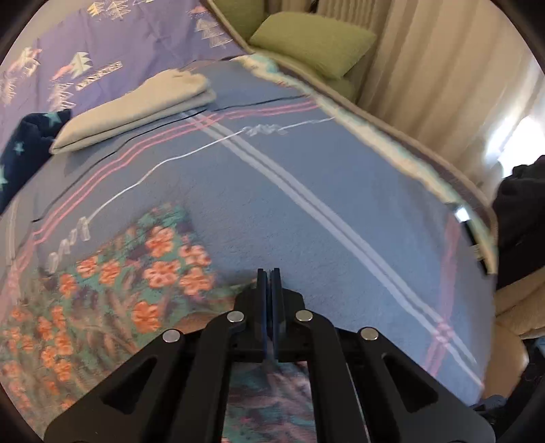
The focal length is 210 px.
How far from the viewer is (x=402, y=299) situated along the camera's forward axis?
13.4 centimetres

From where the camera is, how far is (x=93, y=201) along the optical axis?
13.7cm

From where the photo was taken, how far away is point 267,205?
15.9 cm

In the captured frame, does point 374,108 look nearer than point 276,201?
No

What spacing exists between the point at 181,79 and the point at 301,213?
0.256m

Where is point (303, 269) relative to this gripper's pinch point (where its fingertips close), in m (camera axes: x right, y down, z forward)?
(0.022, -0.004, 0.004)

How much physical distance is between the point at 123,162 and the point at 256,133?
14.7 cm

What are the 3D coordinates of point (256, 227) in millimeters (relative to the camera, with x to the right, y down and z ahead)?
(-10, 4, 146)

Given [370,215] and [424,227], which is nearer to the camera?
[370,215]

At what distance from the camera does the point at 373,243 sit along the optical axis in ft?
0.533

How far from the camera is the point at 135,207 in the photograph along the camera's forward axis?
0.139 metres

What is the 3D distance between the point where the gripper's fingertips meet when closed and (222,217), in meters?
0.053

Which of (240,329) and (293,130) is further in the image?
(293,130)

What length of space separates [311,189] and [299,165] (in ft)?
0.115

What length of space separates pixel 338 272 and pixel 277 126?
19.7cm

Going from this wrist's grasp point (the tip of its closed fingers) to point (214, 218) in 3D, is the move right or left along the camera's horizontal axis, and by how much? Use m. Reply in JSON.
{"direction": "left", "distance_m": 0.039}

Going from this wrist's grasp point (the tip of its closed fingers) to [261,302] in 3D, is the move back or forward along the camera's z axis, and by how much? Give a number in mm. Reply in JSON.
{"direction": "back", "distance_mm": 43}

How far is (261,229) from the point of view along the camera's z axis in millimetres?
146

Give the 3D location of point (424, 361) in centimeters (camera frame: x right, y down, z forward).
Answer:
(12.0, 10.9, 10.2)

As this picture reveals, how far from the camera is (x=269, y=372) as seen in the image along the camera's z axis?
94 millimetres

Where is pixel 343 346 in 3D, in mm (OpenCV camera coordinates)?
(28, 47, 67)

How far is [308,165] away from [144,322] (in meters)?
0.197

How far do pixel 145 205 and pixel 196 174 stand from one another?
0.050 metres

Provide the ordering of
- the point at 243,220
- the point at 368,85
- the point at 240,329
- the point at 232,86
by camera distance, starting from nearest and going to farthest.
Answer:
the point at 240,329
the point at 243,220
the point at 232,86
the point at 368,85

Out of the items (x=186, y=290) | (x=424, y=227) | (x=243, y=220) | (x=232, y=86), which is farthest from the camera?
(x=232, y=86)

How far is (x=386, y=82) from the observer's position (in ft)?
2.311

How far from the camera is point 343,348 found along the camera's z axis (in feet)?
0.215
